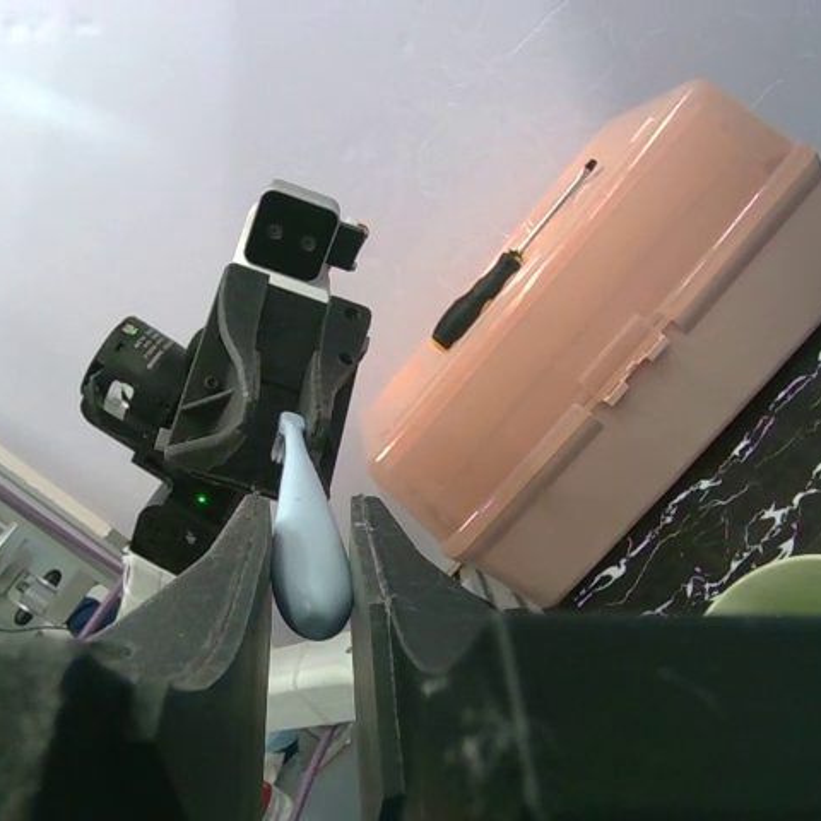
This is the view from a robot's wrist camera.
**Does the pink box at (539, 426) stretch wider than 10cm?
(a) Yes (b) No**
a

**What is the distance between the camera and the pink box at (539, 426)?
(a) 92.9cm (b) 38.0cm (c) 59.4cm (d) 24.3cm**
c

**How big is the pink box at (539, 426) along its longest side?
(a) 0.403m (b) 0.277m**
a

